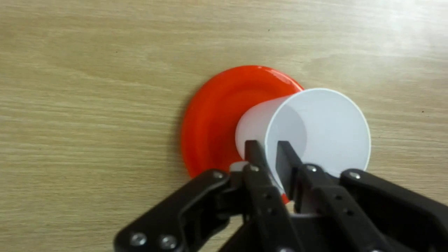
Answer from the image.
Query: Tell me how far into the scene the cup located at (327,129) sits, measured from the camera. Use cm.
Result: 21.1 cm
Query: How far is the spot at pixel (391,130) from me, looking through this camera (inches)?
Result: 11.1 in
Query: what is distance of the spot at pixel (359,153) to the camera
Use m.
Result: 0.191 m
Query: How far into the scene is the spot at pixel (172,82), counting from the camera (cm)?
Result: 23.2 cm
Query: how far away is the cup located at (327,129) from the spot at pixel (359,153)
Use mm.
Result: 31 mm
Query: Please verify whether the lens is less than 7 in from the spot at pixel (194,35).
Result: no
